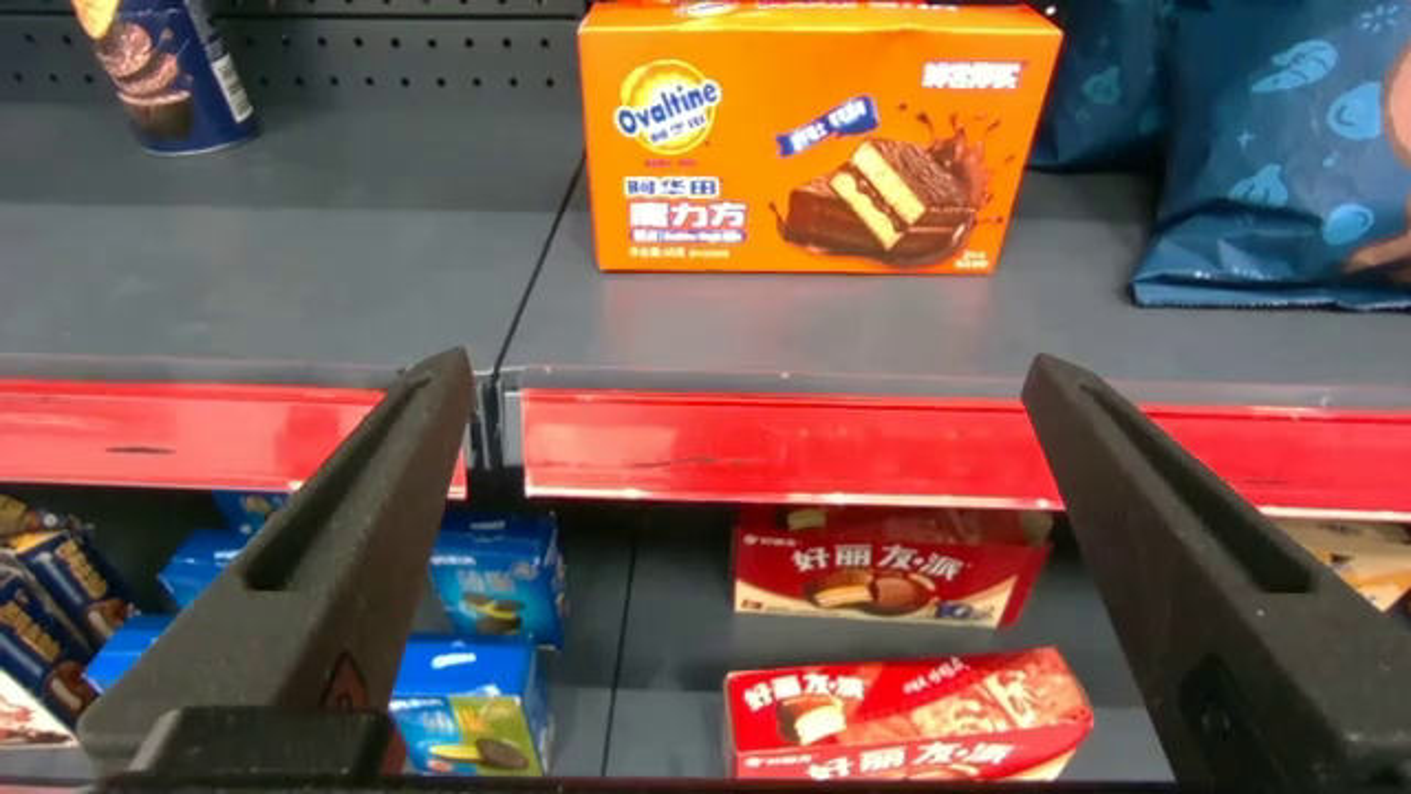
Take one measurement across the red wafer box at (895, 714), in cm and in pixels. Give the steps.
Real size ≈ 24.2 cm
Edge pixels: (728, 714), (1092, 714)
Size in pixels = 1092 - 728 = 364 px
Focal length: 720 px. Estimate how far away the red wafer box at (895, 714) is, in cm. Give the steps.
Distance = focal length × real size / size in pixels = 720 × 24.2 / 364 = 47.9 cm
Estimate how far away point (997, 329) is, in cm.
29.7
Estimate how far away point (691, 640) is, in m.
0.627
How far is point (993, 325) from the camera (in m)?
0.299
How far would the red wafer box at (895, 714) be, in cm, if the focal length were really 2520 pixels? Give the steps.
Distance = focal length × real size / size in pixels = 2520 × 24.2 / 364 = 167.5 cm
